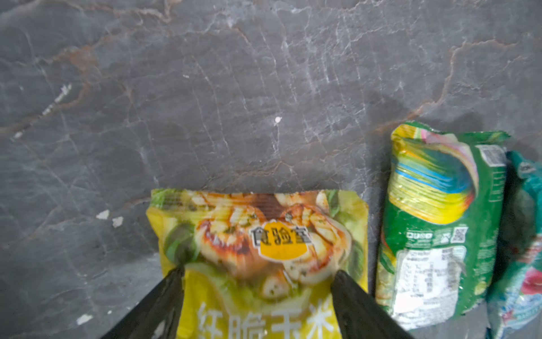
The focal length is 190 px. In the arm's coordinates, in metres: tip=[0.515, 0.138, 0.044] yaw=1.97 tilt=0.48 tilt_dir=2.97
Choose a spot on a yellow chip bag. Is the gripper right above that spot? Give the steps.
Yellow chip bag: at (257, 232)
Where the gripper would land: (257, 277)
Gap right in the picture ~ -0.001 m
Gap up in the picture ~ 0.023 m
Picture right, in the arm's axes = (cos(yaw), sin(yaw)) = (cos(1.97), sin(1.97)) = (-0.389, 0.921)
Picture up, in the arm's axes = (-sin(yaw), cos(yaw)) = (-0.921, -0.389)
Move = gap right * picture right + gap up * picture up = -0.001 * (-0.389, 0.921) + 0.023 * (-0.921, -0.389) = (-0.021, -0.010) m
New position = tip + move = (0.515, 0.138) + (-0.021, -0.010) = (0.494, 0.128) m
Distance to move = sqrt((-0.021)**2 + (-0.010)**2) = 0.023 m
Lined up (within 0.02 m)? 0.023 >= 0.02, so no
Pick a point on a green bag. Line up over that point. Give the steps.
Green bag: at (439, 219)
Where the gripper would land: (257, 277)
Gap right in the picture ~ 0.128 m
Gap up in the picture ~ 0.016 m
Picture right, in the arm's axes = (cos(yaw), sin(yaw)) = (cos(1.97), sin(1.97)) = (-0.389, 0.921)
Picture up, in the arm's axes = (-sin(yaw), cos(yaw)) = (-0.921, -0.389)
Move = gap right * picture right + gap up * picture up = 0.128 * (-0.389, 0.921) + 0.016 * (-0.921, -0.389) = (-0.065, 0.112) m
New position = tip + move = (0.515, 0.138) + (-0.065, 0.112) = (0.450, 0.250) m
Distance to move = sqrt((-0.065)**2 + 0.112**2) = 0.129 m
Lined up before the move (within 0.02 m)? 0.129 >= 0.02, so no
